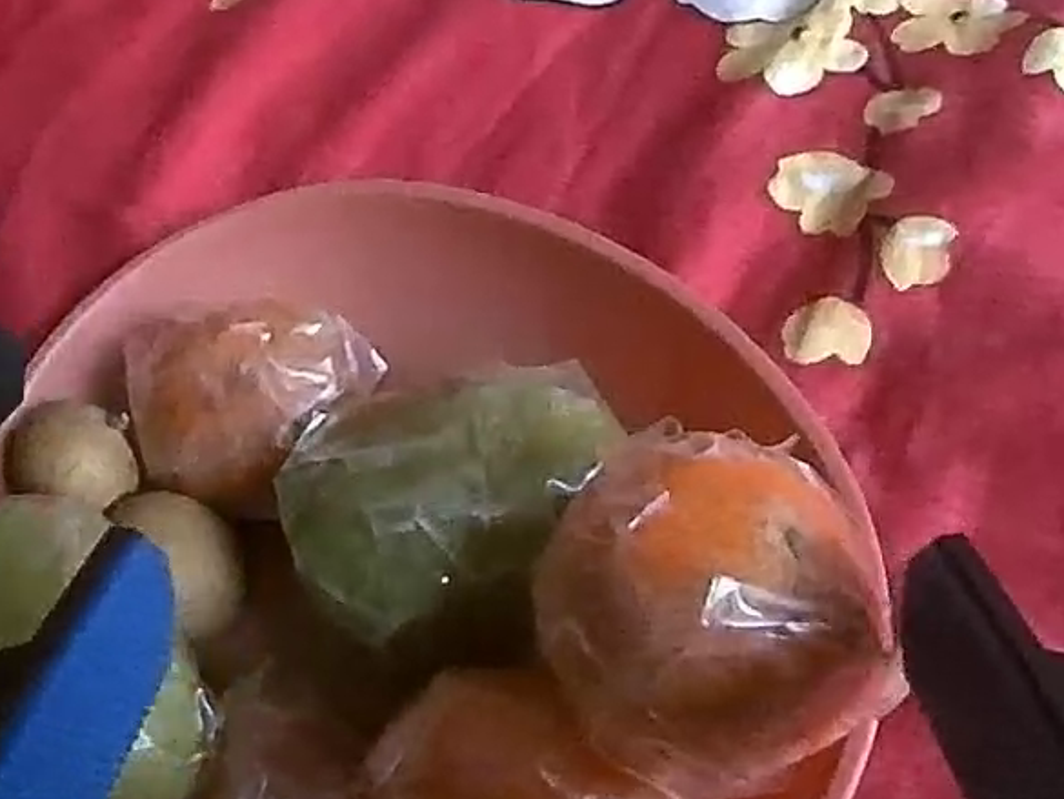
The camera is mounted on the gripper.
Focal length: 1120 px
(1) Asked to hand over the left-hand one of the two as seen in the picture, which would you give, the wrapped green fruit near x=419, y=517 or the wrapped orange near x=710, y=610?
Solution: the wrapped green fruit
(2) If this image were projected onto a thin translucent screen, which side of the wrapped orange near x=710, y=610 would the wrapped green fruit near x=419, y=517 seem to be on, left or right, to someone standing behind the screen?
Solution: right
